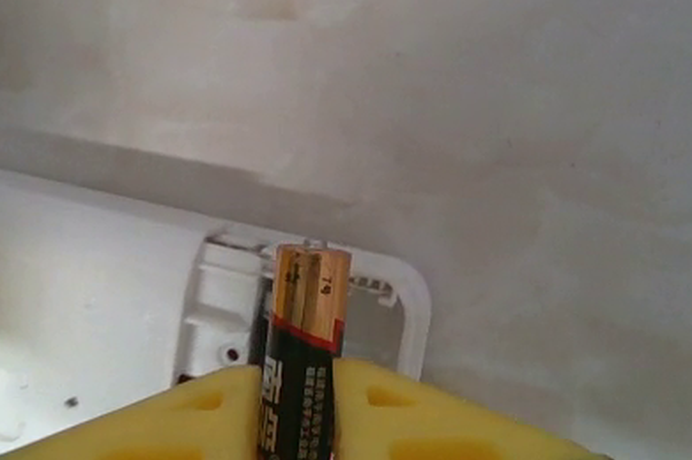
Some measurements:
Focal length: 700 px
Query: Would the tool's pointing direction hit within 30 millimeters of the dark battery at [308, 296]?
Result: Yes
